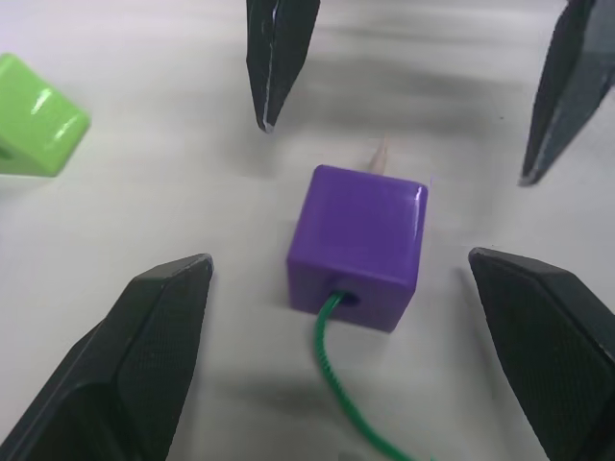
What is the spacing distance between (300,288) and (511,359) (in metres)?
0.048

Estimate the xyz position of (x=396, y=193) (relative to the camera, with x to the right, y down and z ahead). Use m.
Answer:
(0.021, -0.008, 0.087)

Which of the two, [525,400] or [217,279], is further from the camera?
[217,279]

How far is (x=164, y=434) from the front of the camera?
2.61 inches

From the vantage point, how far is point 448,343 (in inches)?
3.70

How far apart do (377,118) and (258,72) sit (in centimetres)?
5.6

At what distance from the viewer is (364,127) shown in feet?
0.455

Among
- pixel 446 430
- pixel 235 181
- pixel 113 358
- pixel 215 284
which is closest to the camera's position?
pixel 113 358

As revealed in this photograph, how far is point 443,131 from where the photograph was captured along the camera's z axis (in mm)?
137

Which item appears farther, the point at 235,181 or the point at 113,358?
the point at 235,181

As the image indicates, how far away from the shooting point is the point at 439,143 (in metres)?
0.133

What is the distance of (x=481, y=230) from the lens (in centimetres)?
11.3

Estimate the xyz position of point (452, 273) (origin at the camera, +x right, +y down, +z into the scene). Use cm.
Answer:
(4.1, 1.2, 10.5)

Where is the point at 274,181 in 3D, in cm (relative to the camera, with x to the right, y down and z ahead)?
(-1.0, -1.5, 12.5)

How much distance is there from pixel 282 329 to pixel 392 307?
0.096ft

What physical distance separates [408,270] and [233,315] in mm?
47

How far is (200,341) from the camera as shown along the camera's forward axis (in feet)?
0.311

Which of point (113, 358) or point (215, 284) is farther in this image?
point (215, 284)

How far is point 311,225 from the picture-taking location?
8.3cm

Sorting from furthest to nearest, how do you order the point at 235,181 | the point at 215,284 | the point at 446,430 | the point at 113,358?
the point at 235,181 > the point at 215,284 > the point at 446,430 > the point at 113,358

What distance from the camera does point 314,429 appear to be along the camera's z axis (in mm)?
83

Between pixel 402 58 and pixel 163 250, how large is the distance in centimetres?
12.6
